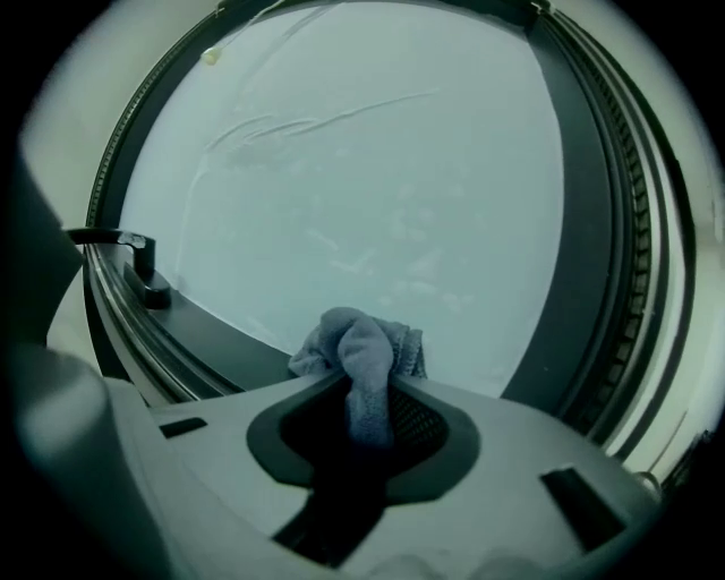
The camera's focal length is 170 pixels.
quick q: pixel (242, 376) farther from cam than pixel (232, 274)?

no

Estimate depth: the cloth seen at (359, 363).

~0.094m

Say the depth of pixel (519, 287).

~0.106m

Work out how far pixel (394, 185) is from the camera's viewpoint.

~0.110m

